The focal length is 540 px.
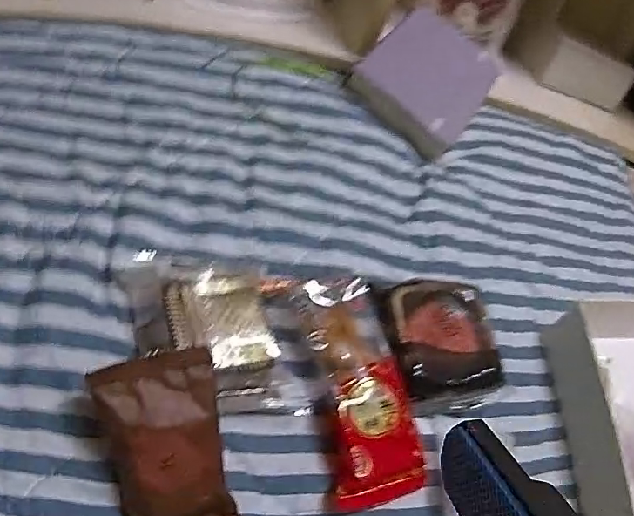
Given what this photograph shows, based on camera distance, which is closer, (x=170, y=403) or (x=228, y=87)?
(x=170, y=403)

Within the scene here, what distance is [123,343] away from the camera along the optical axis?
260mm

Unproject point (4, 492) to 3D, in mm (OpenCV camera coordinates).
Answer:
(-131, 104, 196)

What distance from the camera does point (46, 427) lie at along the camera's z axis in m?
0.22

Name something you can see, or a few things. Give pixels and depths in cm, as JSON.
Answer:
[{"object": "striped bedspread", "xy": [6, 216], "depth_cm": 26.9}]

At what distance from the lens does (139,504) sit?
0.21 m

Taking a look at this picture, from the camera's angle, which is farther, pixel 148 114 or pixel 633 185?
pixel 633 185

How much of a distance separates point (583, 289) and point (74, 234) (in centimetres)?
40.2

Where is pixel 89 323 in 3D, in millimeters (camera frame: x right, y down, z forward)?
(-113, 33, 258)

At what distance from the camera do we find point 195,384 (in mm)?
235

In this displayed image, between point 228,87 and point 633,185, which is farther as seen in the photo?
point 633,185

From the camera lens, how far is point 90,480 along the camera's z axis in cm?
21.8

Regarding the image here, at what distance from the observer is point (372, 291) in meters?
0.33

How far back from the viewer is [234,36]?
0.44 metres

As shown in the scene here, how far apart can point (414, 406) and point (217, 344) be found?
0.385 feet

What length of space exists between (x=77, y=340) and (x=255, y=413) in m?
0.10

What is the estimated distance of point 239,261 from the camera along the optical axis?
0.31 meters

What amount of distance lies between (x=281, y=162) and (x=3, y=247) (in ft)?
0.62
